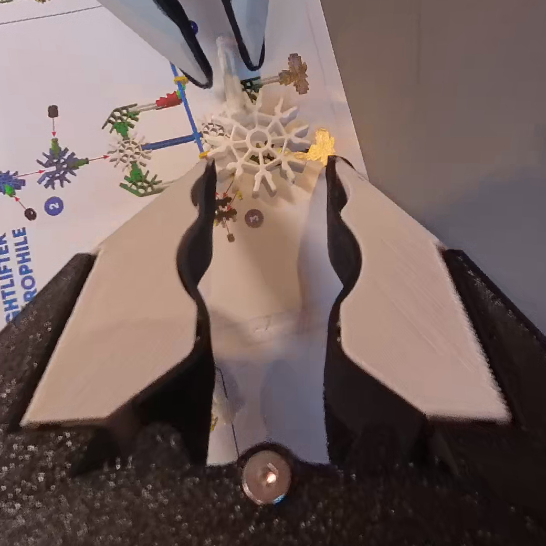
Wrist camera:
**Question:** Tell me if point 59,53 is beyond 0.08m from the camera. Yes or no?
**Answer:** Yes.

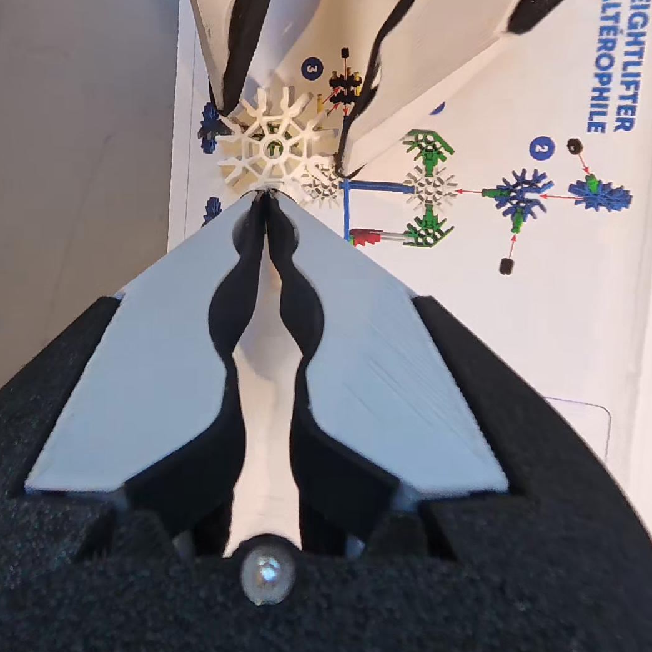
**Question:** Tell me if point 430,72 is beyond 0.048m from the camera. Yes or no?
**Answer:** Yes.

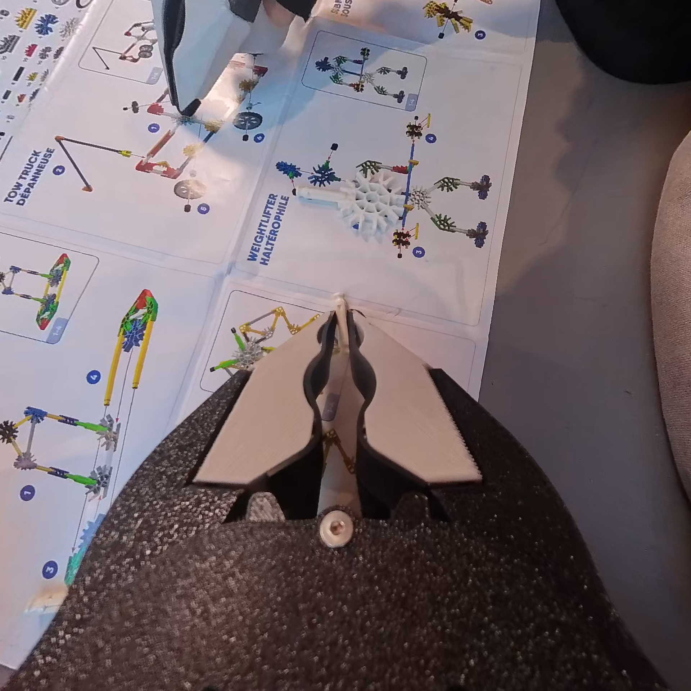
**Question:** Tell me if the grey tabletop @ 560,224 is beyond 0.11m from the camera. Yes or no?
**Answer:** Yes.

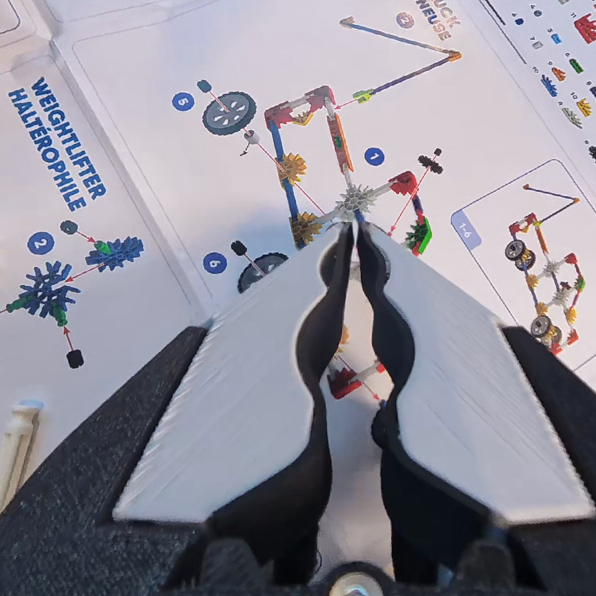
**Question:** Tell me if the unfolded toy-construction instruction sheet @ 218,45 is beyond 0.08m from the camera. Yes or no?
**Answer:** Yes.

